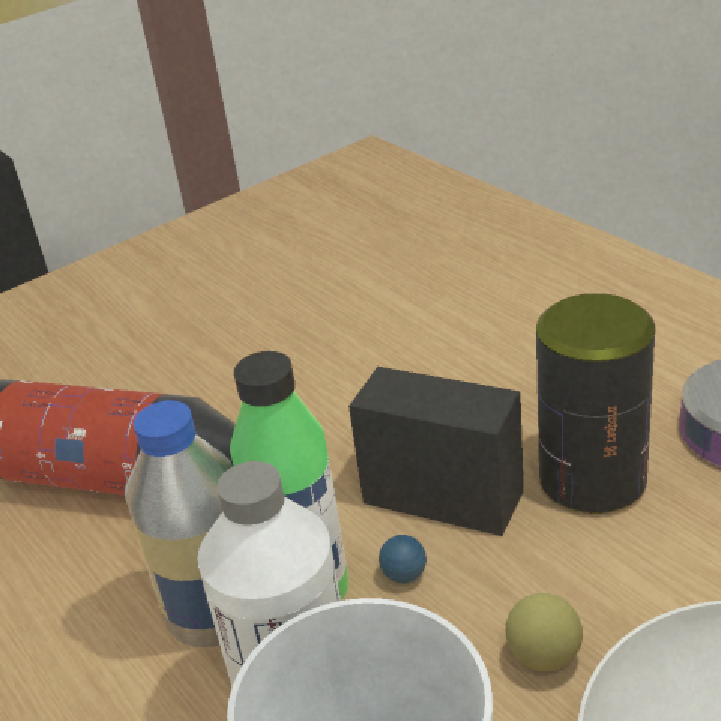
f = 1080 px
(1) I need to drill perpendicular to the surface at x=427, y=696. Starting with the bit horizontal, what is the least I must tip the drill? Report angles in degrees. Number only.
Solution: 7
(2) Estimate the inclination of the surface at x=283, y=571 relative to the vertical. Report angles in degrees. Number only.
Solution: 35
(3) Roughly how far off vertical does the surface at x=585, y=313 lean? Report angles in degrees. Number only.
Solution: 90
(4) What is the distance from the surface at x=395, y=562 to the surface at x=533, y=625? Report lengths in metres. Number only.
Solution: 0.096
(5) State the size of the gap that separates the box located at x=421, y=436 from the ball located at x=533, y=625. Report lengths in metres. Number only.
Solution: 0.072
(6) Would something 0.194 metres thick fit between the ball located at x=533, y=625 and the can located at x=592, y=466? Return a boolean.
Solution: False
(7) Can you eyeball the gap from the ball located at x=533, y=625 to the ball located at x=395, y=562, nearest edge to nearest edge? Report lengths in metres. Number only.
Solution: 0.064
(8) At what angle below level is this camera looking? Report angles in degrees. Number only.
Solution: 35
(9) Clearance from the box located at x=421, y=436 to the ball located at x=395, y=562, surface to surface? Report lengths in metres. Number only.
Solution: 0.034
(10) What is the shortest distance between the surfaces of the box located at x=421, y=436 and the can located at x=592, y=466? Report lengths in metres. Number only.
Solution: 0.011
